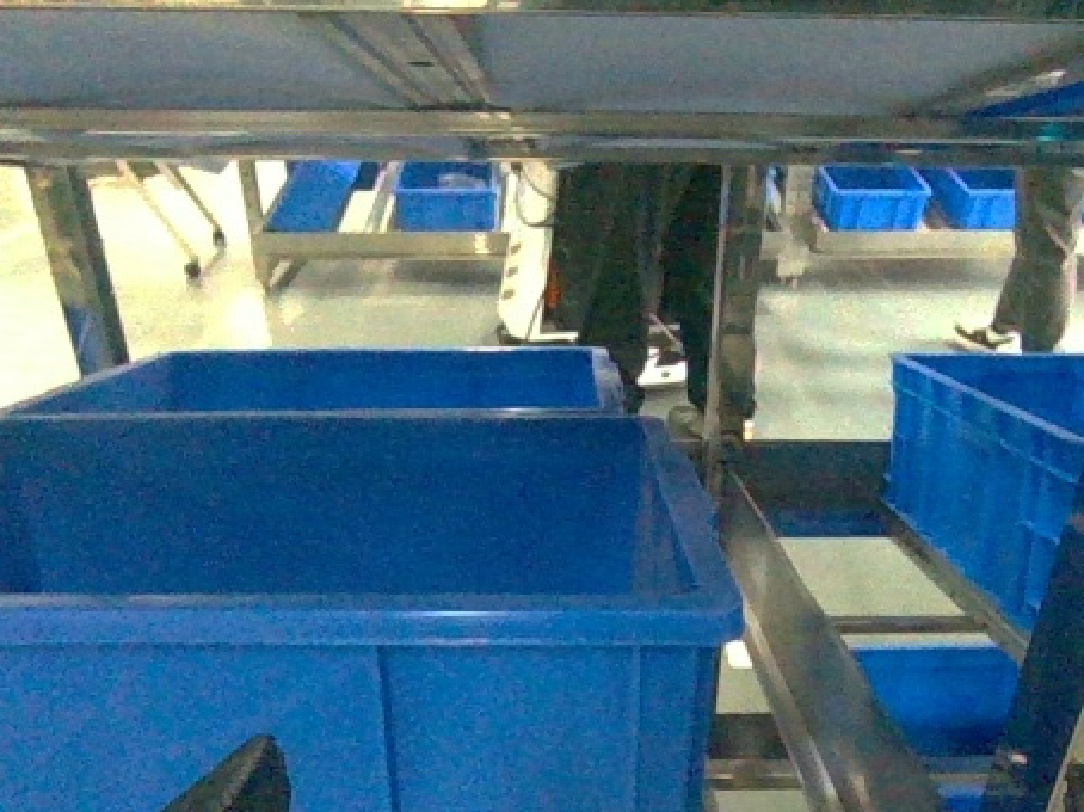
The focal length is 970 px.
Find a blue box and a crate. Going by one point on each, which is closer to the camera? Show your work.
Blue box: at (476, 376), depth ≈ 95.3 cm
Crate: at (72, 540), depth ≈ 69.4 cm
Depths: 69.4 < 95.3
Closer: crate
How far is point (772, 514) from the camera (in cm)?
107.0
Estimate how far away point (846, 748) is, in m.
0.562
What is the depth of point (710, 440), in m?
1.052
